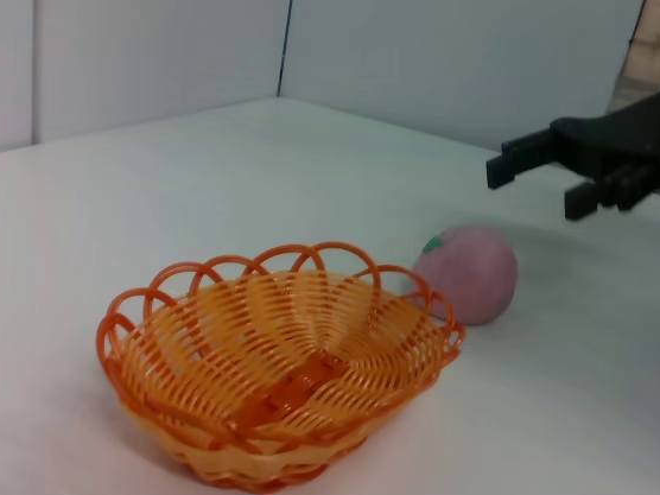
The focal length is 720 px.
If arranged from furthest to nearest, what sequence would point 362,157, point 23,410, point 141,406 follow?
point 362,157 → point 23,410 → point 141,406

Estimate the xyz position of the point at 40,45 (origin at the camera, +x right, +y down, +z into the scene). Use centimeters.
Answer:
(-20.5, -14.4, 52.3)

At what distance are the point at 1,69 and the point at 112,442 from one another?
332mm

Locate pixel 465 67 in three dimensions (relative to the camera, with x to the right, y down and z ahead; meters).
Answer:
(0.147, -0.196, 0.786)

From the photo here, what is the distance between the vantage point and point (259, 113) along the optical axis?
774 millimetres

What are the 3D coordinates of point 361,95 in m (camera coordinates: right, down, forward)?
(0.036, -0.175, 0.834)

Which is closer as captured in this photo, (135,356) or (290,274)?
(135,356)

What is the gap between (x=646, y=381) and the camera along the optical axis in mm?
376

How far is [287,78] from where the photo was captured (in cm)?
85.6

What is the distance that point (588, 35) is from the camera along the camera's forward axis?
0.739 meters

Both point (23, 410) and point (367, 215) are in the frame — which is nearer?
point (23, 410)

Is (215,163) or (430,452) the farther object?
(215,163)

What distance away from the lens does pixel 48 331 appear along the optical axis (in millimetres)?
329

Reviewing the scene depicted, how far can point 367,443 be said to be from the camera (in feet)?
0.958

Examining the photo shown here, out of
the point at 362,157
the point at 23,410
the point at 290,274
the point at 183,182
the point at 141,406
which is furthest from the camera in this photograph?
the point at 362,157

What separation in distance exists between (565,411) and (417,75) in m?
0.541

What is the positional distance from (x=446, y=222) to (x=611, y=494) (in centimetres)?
29.0

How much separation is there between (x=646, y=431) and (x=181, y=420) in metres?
0.218

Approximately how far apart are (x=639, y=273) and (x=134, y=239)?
0.348m

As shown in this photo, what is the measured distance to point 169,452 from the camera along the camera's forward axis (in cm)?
25.4

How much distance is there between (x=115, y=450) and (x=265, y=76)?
61.0 centimetres

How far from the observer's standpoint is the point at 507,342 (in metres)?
0.390

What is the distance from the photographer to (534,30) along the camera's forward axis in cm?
75.3
